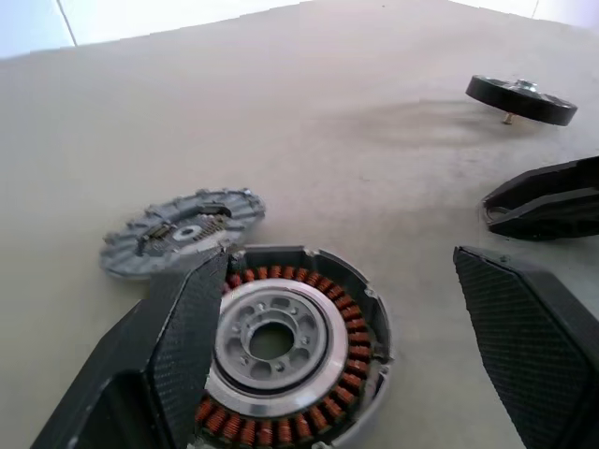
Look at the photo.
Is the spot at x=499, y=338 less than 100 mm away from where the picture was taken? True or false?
True.
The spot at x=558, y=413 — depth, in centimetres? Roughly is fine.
6 cm.
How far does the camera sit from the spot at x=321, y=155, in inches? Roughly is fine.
11 in.
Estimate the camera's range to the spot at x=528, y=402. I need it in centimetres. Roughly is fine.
7 cm.
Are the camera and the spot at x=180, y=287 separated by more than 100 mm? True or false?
False.
